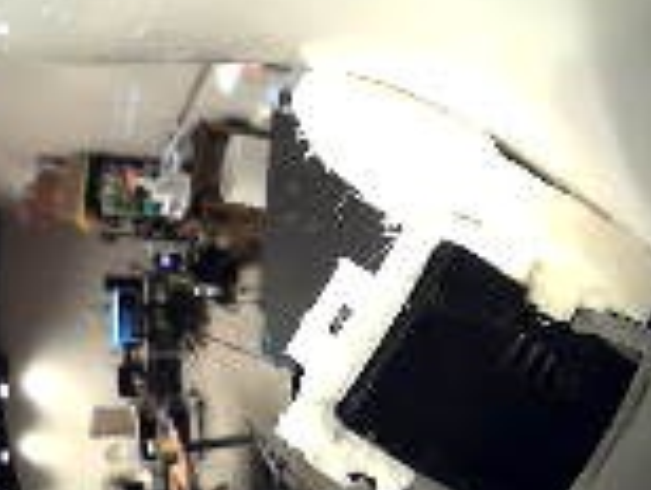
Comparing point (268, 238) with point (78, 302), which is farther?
point (78, 302)

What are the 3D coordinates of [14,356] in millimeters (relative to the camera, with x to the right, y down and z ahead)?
(-5675, 2042, 4008)

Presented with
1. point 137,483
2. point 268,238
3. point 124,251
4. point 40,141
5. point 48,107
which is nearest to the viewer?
point 268,238

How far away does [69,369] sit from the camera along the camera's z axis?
4.51 meters

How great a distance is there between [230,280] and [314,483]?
220.7 cm

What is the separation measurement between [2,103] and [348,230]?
1828 millimetres

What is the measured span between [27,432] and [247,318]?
555.5 cm

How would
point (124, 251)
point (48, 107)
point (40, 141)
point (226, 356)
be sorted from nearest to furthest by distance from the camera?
point (48, 107) → point (40, 141) → point (226, 356) → point (124, 251)

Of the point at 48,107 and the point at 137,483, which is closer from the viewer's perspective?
the point at 48,107

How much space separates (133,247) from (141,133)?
4919 mm

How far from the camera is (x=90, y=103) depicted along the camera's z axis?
1.22 metres

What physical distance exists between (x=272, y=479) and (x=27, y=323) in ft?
18.17

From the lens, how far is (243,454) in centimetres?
269.0

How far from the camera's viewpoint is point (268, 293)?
0.75 meters

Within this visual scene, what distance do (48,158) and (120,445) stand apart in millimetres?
5507

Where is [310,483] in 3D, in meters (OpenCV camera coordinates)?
(-0.047, 1.512, 1.735)

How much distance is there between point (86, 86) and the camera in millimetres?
1069

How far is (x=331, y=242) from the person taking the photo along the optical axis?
56.3 cm

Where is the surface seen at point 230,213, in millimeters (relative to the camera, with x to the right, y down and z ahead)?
(-453, -157, 1502)

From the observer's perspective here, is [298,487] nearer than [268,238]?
No

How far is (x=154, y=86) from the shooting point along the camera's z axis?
1.15m

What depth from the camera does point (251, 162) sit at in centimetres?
123.4

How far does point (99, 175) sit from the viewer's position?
1974 mm
